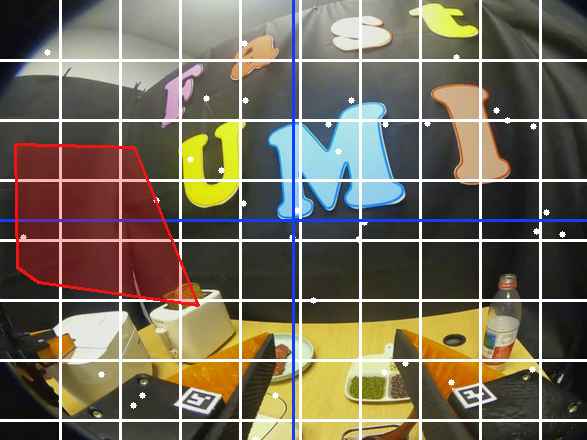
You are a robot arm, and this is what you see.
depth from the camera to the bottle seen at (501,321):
24 cm
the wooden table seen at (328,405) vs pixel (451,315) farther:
Pixel (451,315)
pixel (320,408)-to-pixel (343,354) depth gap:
16 cm
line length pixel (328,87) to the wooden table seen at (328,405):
84 cm
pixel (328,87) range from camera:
60 cm
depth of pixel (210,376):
9 cm
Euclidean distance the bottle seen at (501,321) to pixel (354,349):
34 cm
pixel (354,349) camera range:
48 cm
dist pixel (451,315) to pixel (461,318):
3 cm
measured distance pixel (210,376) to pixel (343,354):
49 cm
